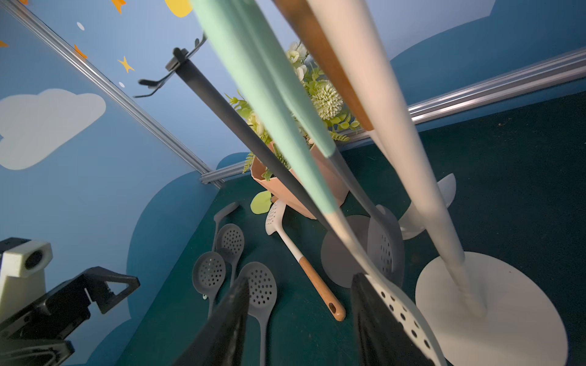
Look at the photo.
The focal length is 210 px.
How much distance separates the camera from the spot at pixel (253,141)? 25.2 cm.
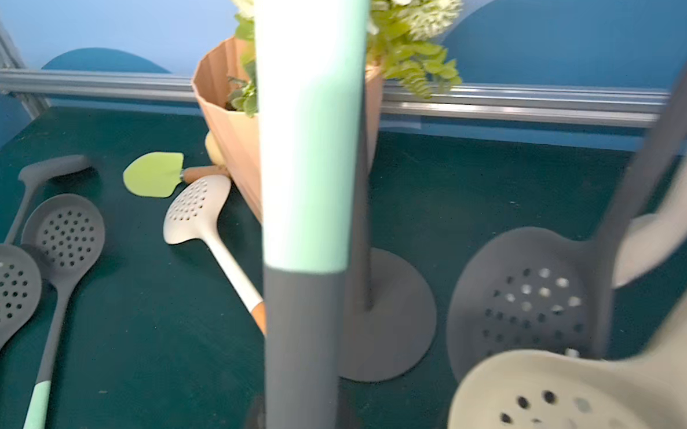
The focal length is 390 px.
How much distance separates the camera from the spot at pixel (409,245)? 46.3 cm.
